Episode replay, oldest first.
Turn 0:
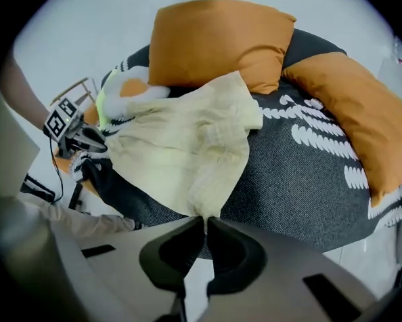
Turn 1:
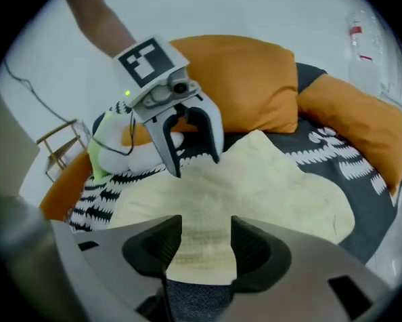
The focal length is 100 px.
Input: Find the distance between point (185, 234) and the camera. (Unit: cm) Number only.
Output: 13.8
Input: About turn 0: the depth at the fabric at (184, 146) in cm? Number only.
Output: 17.3
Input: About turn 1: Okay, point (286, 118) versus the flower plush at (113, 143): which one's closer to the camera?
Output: point (286, 118)
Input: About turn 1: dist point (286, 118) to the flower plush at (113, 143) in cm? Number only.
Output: 58.4
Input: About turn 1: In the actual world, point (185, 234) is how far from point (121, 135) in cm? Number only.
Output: 39.3
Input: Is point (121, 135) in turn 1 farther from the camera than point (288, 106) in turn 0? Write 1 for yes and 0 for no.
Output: 1
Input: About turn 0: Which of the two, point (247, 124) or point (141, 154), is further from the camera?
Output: point (141, 154)
